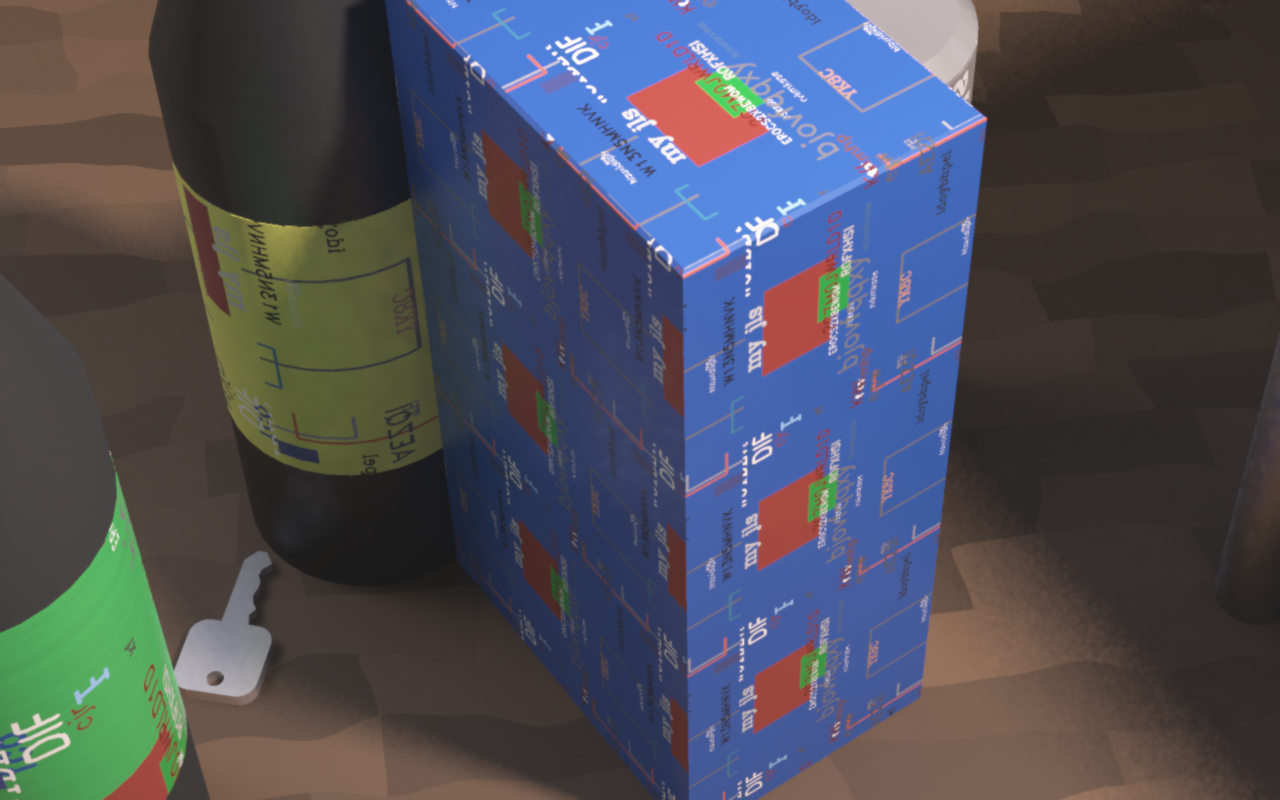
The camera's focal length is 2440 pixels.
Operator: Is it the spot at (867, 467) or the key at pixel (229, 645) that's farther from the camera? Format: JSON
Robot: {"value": "key at pixel (229, 645)"}
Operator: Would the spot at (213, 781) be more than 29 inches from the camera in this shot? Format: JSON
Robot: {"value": false}
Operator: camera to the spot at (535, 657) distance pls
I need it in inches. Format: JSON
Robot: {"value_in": 21.3}
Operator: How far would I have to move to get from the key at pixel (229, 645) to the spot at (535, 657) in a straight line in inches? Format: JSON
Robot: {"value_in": 2.7}
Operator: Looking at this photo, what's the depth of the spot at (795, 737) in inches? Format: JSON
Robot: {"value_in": 20.0}
